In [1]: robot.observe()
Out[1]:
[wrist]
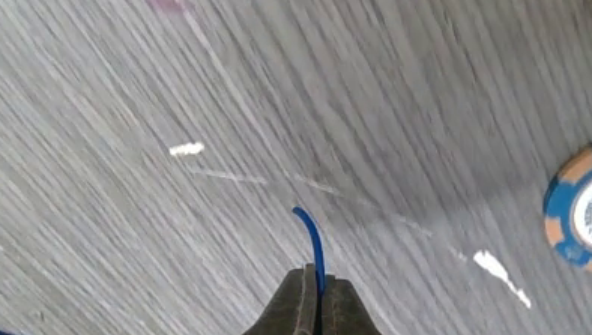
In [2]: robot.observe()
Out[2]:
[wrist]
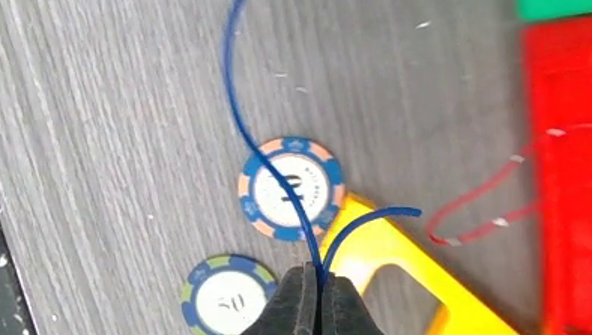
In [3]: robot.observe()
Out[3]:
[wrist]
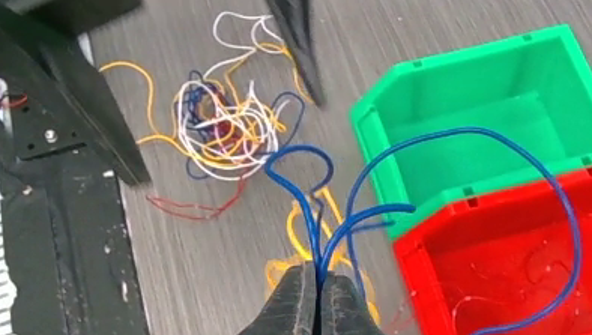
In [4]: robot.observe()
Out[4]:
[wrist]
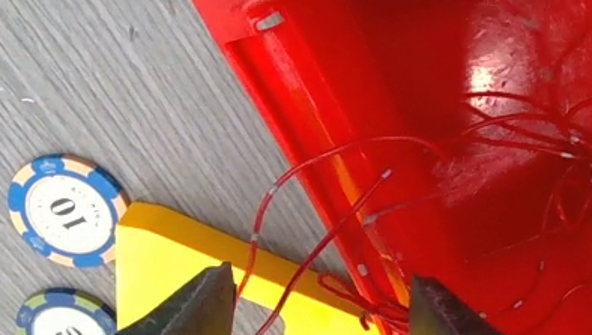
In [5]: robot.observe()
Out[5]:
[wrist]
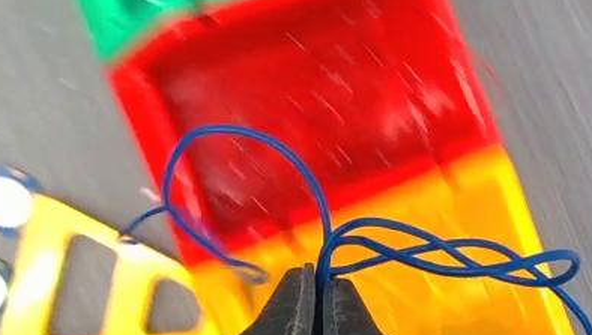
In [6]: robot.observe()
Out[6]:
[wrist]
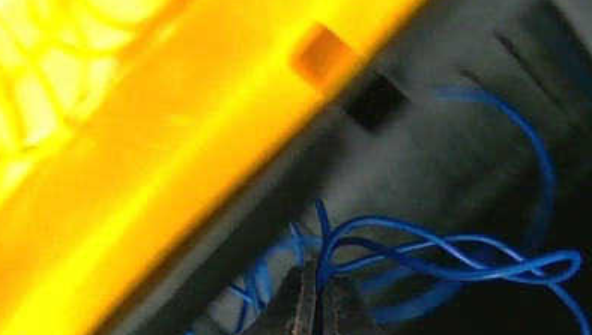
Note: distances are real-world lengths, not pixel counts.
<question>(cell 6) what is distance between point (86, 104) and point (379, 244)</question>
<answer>9 centimeters</answer>
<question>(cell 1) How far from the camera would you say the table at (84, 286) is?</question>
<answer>19 centimeters</answer>
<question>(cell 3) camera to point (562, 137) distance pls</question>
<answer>54 centimeters</answer>
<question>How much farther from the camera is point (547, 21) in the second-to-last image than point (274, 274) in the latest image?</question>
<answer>24 centimeters</answer>
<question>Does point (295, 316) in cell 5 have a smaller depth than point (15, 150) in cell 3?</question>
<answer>Yep</answer>
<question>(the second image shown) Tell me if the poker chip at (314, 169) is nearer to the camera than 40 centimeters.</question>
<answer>Yep</answer>
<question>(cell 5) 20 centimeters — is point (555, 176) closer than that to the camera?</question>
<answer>Nope</answer>
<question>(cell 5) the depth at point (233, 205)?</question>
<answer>39 centimeters</answer>
